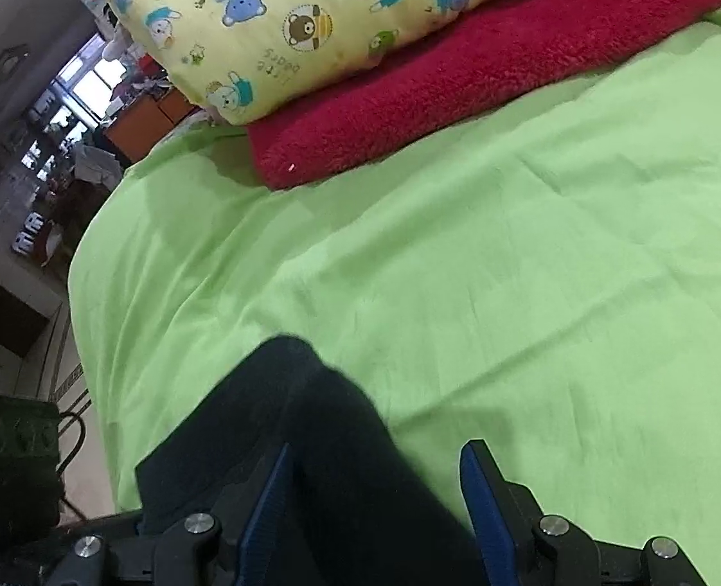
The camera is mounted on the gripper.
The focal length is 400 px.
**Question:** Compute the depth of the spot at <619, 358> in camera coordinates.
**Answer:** Approximately 5.0 in.

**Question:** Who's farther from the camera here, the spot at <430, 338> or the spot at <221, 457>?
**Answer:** The spot at <430, 338>.

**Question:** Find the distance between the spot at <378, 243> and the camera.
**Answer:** Approximately 8.6 in.

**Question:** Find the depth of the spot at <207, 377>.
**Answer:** Approximately 9.2 in.

